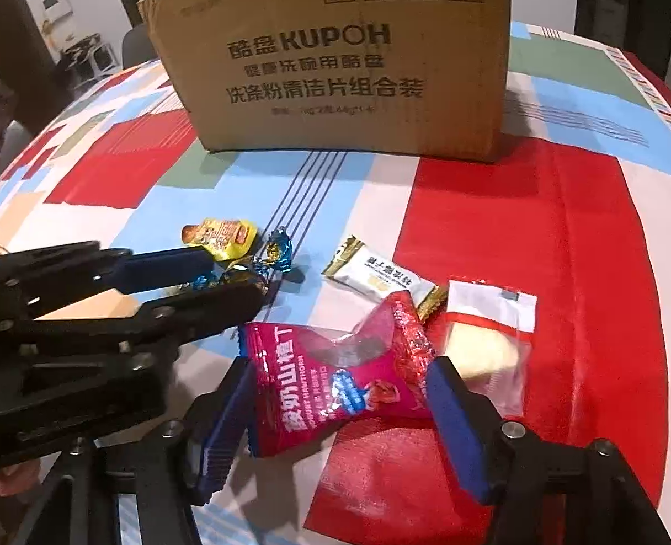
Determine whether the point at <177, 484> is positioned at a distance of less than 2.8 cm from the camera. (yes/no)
no

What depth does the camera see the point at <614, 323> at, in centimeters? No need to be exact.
12 cm

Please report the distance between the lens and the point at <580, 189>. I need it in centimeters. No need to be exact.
17 cm

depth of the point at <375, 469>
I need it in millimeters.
116 mm

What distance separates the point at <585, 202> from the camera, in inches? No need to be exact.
7 in

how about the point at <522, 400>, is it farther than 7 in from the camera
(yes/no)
no

